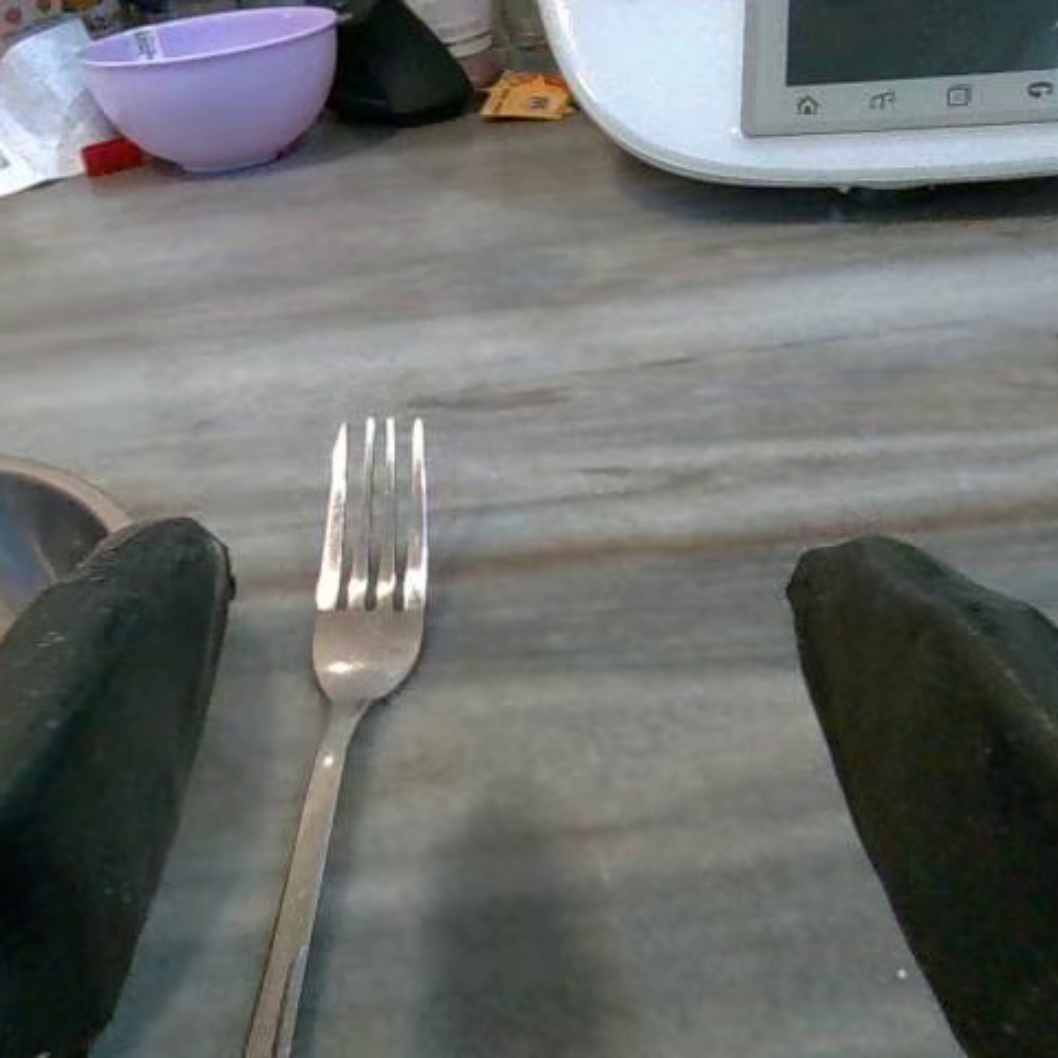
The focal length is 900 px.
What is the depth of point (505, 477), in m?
0.229
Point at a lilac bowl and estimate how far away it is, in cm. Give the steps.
Pixel: (212, 93)
Opposite edges: (103, 110), (332, 74)
Size in the image = sqrt((332 - 103)^2 + (110 - 74)^2) = 232 px
Actual size ≈ 12.3 cm
Distance = focal length * actual size / size in the image = 900 * 12.3 / 232 = 47.7 cm
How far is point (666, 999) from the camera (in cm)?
12.5
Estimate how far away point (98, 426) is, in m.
0.278
